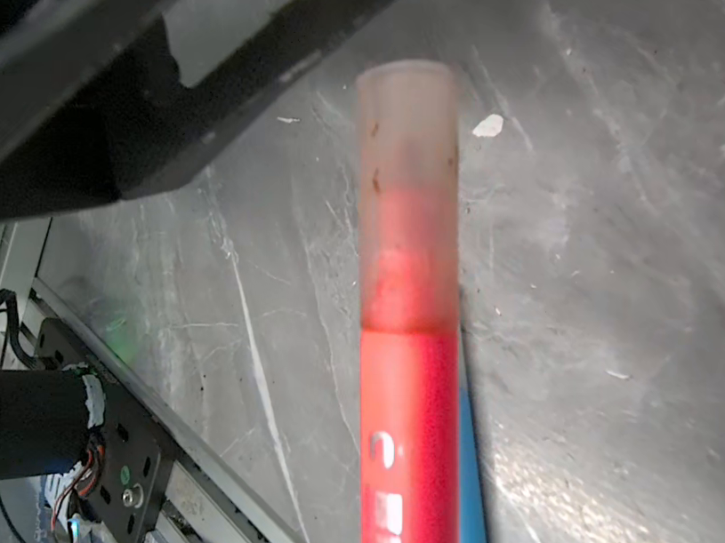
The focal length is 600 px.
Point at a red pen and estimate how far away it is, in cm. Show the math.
Location: (403, 448)
Endpoints: (361, 452), (457, 451)
Span in the image = √((457 - 361)² + (452 - 451)²) = 96 px
Physical span ≈ 1.4 cm
Depth = focal length × physical span / span in the image = 600 × 1.4 / 96 = 8.8 cm
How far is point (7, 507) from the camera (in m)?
0.483
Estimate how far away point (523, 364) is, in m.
0.216
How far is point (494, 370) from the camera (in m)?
0.224
